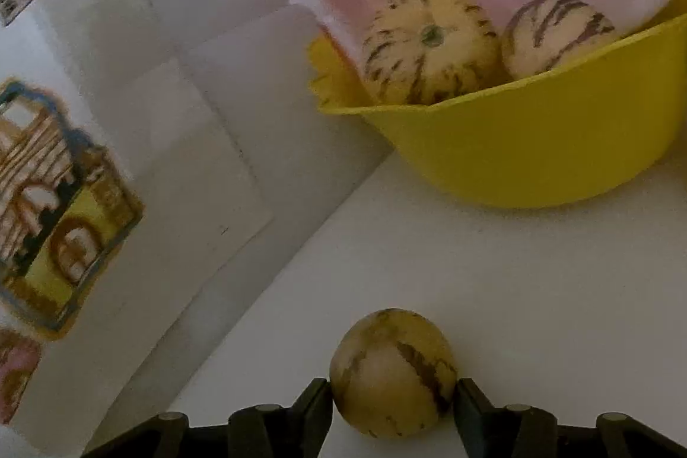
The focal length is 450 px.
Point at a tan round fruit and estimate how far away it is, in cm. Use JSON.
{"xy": [393, 373], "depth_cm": 12.9}
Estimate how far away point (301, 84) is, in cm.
23.6
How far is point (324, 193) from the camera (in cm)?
27.0
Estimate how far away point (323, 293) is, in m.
0.237
